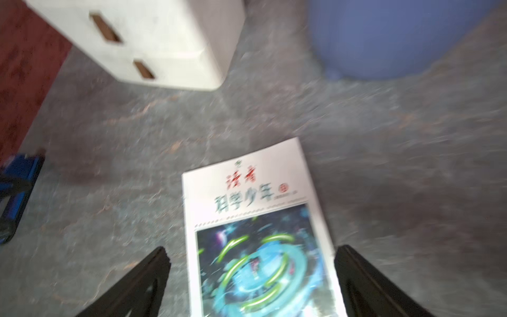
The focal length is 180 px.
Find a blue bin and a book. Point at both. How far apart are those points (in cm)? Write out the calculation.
Blue bin: pixel (375, 38), depth ≈ 20.2 cm
Book: pixel (261, 251), depth ≈ 23.5 cm
Difference across the image ≈ 27.3 cm
Depth difference = 23.5 - 20.2 = 3.3 cm
Distance = sqrt(difference across the image^2 + depth difference^2) = sqrt(27.3^2 + 3.3^2) = 27.5 cm
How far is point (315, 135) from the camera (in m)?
0.274
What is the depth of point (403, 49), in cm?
20.3
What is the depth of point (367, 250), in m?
0.216
